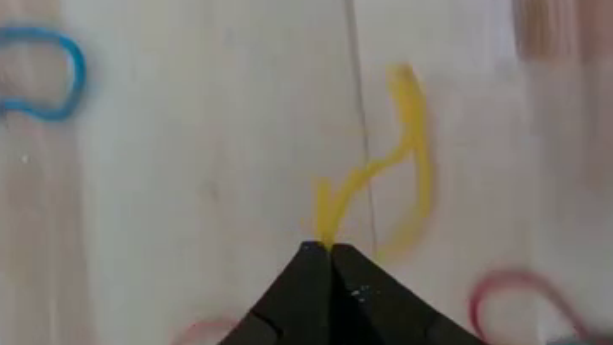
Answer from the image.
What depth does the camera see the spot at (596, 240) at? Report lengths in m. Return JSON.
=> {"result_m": 0.159}
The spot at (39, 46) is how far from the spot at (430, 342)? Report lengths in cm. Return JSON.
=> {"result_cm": 16.2}
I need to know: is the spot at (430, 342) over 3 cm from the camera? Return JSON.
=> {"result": true}
